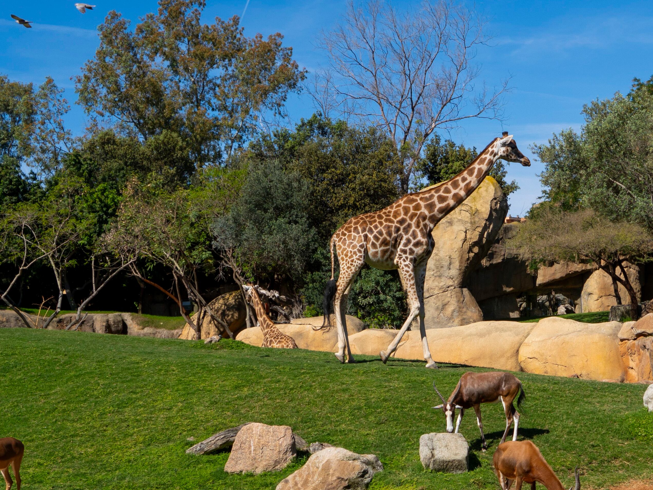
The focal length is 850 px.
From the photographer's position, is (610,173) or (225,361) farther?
(610,173)

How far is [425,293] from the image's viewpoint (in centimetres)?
3351

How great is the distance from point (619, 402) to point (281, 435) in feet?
19.1

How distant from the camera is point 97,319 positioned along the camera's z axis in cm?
3733

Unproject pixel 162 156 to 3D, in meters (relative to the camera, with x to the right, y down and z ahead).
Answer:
(-9.11, -4.97, 49.19)

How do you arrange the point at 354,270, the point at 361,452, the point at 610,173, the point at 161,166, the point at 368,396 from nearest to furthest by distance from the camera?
the point at 361,452, the point at 368,396, the point at 354,270, the point at 610,173, the point at 161,166

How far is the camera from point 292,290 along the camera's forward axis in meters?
38.1

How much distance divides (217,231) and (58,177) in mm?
12765

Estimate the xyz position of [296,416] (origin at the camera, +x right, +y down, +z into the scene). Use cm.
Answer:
(-48, 281, 1409)

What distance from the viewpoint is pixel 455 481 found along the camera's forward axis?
35.8 feet

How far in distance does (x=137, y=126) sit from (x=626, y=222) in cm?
3196

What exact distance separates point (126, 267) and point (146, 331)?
313 centimetres

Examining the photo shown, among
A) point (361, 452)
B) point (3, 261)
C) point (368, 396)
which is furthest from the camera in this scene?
point (3, 261)

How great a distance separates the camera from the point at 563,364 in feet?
71.2

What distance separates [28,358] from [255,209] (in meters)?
17.6

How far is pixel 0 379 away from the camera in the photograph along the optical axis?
17.6 m

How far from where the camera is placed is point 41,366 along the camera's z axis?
18271 millimetres

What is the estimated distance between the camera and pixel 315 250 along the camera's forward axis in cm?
3585

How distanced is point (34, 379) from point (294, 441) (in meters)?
7.25

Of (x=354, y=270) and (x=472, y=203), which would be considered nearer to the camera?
(x=354, y=270)

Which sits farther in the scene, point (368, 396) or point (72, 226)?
point (72, 226)

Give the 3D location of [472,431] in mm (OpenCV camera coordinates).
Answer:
(2264, 2885, 12979)

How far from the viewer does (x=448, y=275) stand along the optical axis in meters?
32.9
